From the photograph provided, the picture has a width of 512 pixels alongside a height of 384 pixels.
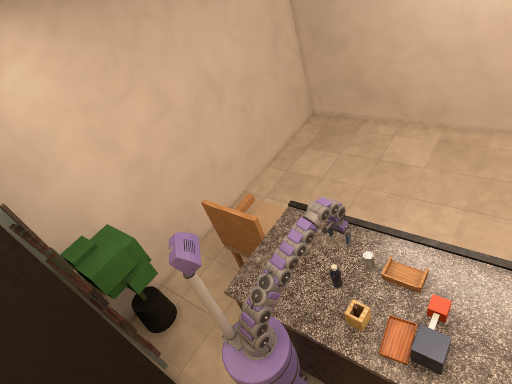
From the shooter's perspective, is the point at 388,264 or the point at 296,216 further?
the point at 296,216

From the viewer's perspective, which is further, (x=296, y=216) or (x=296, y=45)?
(x=296, y=45)

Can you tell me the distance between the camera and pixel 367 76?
4390 millimetres

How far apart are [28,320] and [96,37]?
1.982 meters

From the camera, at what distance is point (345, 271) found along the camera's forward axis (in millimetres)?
2204

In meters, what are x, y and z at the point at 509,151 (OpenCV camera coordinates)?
(2.652, -0.424, 3.688)

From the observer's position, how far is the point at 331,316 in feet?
6.612

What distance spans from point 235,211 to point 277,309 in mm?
773

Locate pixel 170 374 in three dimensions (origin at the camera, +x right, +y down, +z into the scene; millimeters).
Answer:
(-711, 1517, 2929)

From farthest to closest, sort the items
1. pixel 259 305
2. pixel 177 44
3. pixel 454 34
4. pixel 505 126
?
pixel 505 126, pixel 454 34, pixel 177 44, pixel 259 305

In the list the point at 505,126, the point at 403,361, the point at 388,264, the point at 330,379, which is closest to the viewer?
the point at 403,361

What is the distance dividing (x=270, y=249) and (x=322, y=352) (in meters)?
0.739

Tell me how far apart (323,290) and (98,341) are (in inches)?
55.67

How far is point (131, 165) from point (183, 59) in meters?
1.098

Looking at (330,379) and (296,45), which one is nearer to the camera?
(330,379)

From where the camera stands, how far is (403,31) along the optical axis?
12.446 feet

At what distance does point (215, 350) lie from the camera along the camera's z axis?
297.4cm

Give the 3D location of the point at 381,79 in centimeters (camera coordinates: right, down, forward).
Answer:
(153.5, -137.6, 431.0)

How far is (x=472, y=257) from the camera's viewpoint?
2.019 m

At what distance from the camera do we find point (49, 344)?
191.9cm

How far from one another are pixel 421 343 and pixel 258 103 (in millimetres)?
3253

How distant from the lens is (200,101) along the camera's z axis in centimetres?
354.7

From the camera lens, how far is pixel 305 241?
5.204ft
